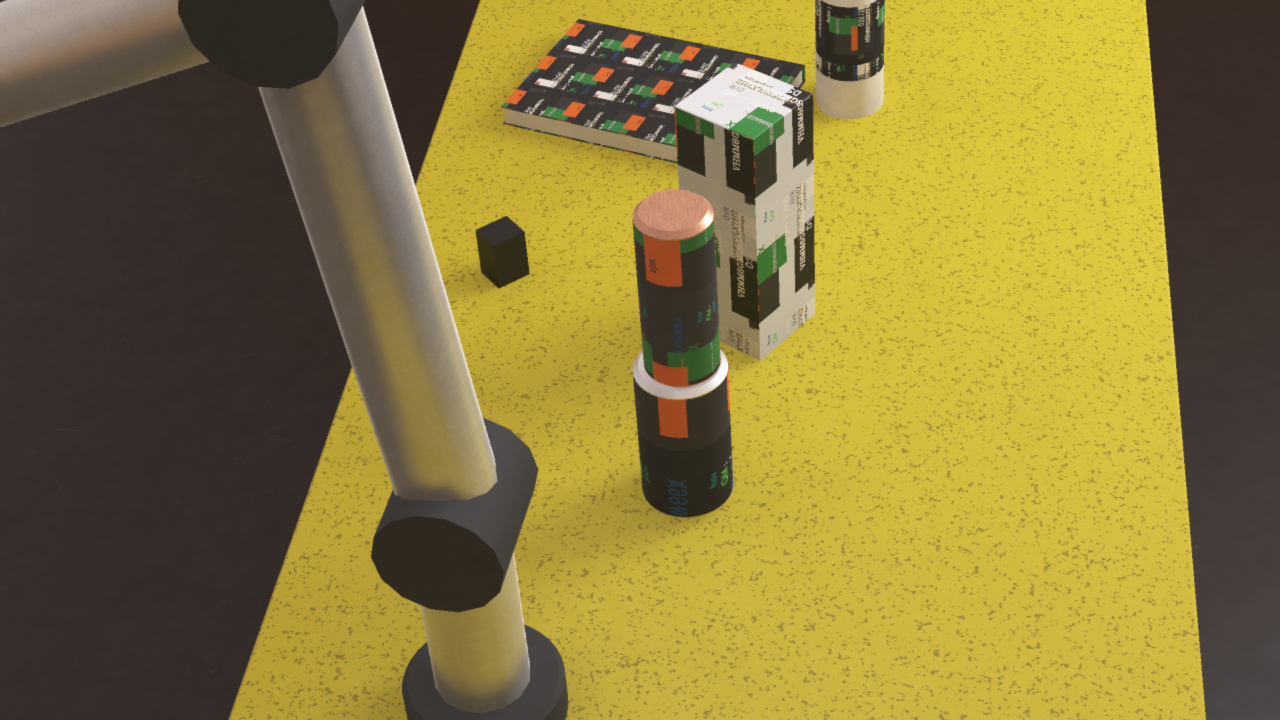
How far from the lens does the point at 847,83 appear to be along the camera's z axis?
1883mm

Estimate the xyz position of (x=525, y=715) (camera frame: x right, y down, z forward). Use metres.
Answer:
(-0.073, 0.226, 1.370)

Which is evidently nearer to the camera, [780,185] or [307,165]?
[307,165]

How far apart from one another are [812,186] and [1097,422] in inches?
10.82

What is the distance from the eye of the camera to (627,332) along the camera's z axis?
1.705 meters

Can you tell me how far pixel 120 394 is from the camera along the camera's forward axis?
290.9cm

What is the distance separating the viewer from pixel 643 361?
1.478 meters

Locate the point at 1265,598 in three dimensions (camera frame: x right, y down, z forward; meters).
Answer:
(0.728, 0.277, 2.510)

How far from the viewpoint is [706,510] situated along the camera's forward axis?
5.045ft

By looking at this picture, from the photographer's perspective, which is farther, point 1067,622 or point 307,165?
point 1067,622

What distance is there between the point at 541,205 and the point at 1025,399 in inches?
18.21

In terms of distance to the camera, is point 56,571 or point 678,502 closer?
point 678,502

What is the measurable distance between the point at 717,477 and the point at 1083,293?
374 millimetres

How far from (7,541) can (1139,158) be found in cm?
155.0

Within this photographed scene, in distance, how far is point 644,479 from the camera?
1541mm

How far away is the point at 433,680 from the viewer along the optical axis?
139.7cm

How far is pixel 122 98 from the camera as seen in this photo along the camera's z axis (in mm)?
3460
